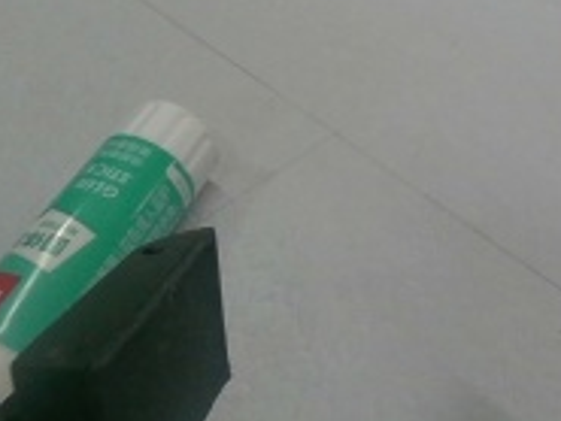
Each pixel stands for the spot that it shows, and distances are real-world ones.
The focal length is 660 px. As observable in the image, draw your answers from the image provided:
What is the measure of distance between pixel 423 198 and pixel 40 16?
15.4cm

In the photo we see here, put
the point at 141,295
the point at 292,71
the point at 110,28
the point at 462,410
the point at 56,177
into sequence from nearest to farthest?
1. the point at 141,295
2. the point at 462,410
3. the point at 56,177
4. the point at 292,71
5. the point at 110,28

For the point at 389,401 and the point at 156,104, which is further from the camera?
the point at 156,104

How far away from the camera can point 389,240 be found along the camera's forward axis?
6.64 inches

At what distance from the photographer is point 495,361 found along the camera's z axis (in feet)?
0.468

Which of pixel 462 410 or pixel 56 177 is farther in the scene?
pixel 56 177

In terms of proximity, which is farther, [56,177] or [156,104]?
[56,177]

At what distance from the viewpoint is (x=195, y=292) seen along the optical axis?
0.297 ft

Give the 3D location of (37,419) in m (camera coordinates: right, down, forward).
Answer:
(-0.023, 0.021, 0.070)

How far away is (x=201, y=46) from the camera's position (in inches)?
9.10

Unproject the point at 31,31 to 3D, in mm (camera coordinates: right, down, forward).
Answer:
(-82, -60, 245)

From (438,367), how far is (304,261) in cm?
4.3

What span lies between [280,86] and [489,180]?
7.4cm

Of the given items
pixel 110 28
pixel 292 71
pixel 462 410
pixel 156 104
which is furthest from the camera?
pixel 110 28

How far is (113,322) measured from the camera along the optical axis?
0.249 feet

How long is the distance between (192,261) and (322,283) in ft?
0.248

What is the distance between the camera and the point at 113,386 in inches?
2.77

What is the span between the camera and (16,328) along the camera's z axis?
13.3 centimetres

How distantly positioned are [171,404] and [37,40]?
0.189 metres

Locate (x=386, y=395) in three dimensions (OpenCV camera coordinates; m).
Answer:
(0.023, 0.040, 0.141)

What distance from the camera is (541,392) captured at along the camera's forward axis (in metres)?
0.137

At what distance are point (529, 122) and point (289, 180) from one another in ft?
0.249

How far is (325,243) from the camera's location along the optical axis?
0.170 metres
